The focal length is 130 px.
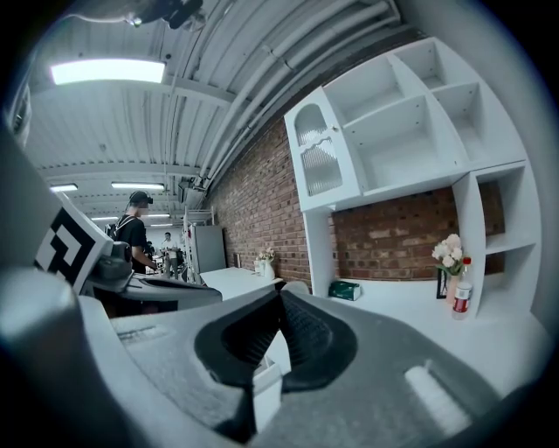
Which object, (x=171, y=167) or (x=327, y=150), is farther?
(x=171, y=167)

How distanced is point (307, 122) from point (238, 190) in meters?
1.585

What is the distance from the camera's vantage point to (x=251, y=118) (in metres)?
1.350

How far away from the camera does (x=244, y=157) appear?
72.19 inches

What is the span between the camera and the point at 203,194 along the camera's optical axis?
10.856ft

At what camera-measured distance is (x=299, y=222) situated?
1118mm

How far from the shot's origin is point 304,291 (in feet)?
2.985

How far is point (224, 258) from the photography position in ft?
7.732

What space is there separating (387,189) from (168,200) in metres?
5.185

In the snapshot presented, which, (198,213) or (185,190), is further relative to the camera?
(185,190)

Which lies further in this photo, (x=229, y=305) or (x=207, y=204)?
(x=207, y=204)

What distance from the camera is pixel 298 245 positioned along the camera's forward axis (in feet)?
3.721

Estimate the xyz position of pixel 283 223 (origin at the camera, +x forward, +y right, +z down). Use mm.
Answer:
(1263, 36, 5)

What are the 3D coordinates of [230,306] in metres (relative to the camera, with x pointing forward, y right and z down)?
(0.074, -0.032, 0.054)

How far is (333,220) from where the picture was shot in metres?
0.880

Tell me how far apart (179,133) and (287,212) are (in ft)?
7.217

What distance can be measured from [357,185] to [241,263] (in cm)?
192.9
